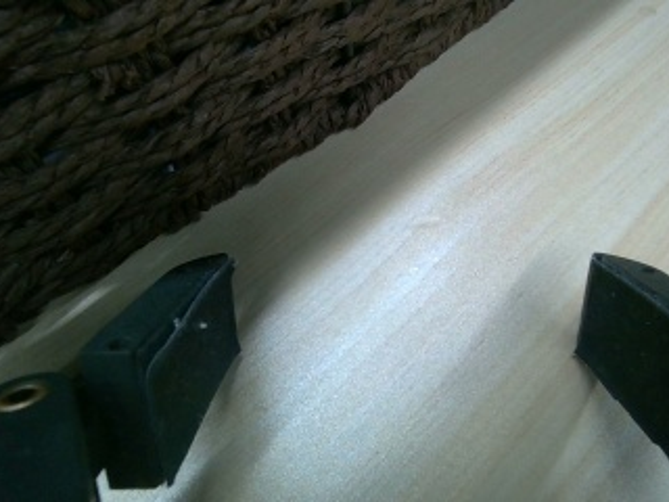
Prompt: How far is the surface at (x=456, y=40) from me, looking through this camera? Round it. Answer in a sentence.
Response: The camera is separated from the surface at (x=456, y=40) by 15 cm.

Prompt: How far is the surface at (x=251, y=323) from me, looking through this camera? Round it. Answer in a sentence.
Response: The surface at (x=251, y=323) lies at roughly 11 cm from the camera.

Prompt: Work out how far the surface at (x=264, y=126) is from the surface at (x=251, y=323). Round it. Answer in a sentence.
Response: The distance of the surface at (x=264, y=126) from the surface at (x=251, y=323) is about 5 cm.

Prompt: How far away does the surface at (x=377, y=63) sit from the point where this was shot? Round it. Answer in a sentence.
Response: In camera coordinates, the surface at (x=377, y=63) has a depth of 12 cm.

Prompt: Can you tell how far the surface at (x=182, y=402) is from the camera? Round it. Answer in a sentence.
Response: The camera sees the surface at (x=182, y=402) at a depth of 7 cm.

